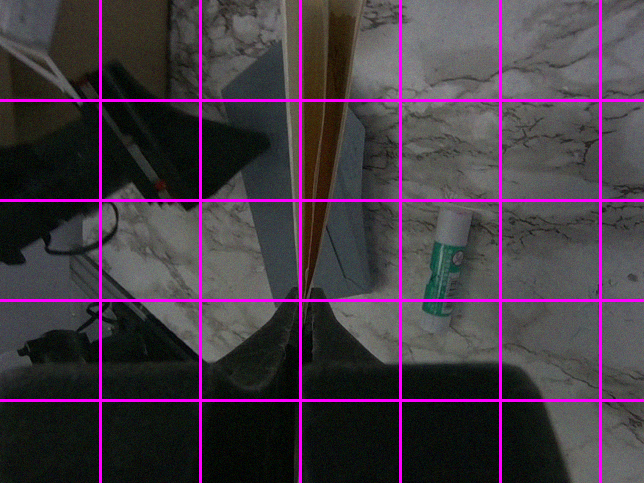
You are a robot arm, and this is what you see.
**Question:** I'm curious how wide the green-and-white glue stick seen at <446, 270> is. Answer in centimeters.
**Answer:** 1.9 cm

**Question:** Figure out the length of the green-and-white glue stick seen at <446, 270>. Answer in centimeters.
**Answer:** 8.2 cm

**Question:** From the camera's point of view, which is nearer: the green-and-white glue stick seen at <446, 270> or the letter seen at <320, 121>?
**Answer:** The letter

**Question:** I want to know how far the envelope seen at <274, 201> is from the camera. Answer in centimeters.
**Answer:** 36.0 cm

